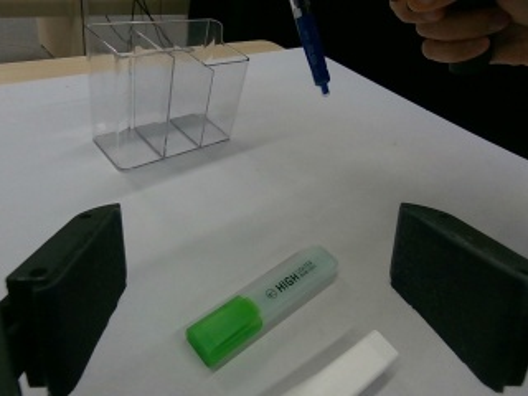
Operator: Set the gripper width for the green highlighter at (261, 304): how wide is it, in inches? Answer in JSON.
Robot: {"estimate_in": 1.2}
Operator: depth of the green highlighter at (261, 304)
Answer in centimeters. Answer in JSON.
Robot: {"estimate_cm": 22.1}
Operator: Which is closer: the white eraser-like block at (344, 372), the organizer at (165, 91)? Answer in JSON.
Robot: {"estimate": "white eraser-like block"}
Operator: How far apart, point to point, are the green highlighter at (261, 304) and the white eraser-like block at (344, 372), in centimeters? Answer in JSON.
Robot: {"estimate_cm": 5.8}
